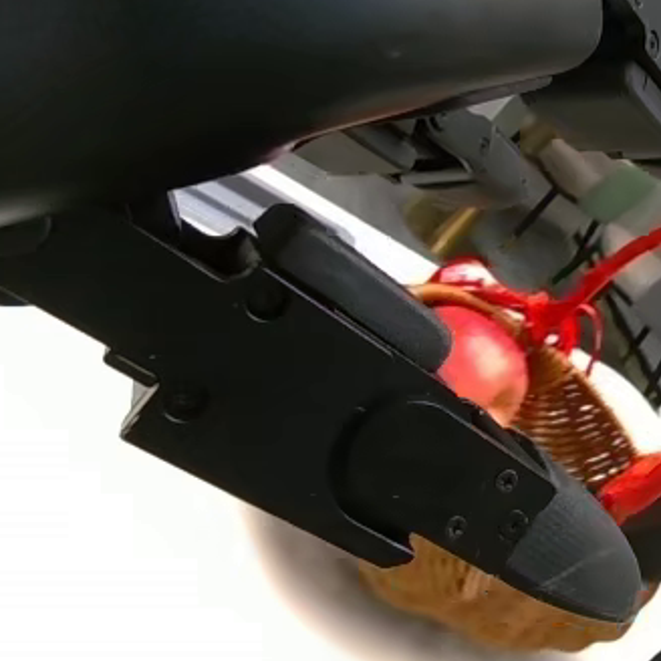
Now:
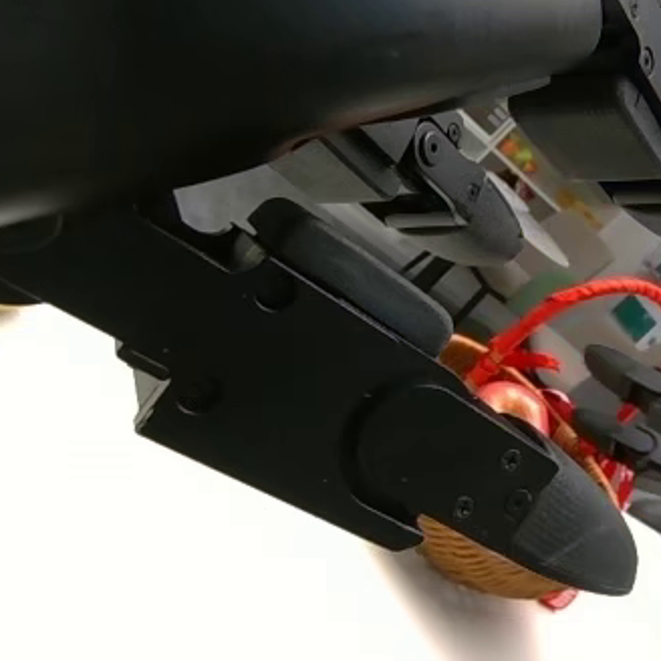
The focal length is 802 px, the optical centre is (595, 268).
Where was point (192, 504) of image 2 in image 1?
hidden
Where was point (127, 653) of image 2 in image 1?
[209, 616]
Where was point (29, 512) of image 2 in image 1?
[103, 474]
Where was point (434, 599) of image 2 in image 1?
hidden
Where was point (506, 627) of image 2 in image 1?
hidden
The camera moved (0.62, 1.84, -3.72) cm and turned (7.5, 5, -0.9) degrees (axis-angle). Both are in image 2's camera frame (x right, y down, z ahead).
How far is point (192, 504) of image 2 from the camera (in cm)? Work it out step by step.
Match in image 1: hidden, so can't triangulate
Depth by eye ≈ 39.3 cm
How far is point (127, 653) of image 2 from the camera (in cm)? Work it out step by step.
Match in image 1: (209, 616)
Lens distortion: too large to triangulate
Depth by eye ≈ 30.2 cm
